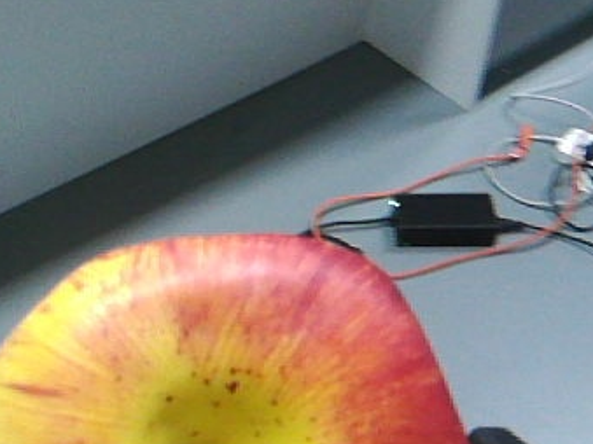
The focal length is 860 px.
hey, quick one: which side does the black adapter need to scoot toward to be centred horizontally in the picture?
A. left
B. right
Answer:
A.
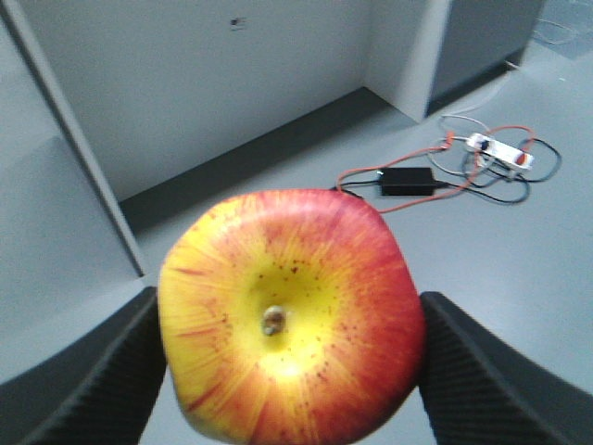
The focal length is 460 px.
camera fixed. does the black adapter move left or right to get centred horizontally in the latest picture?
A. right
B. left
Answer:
B.
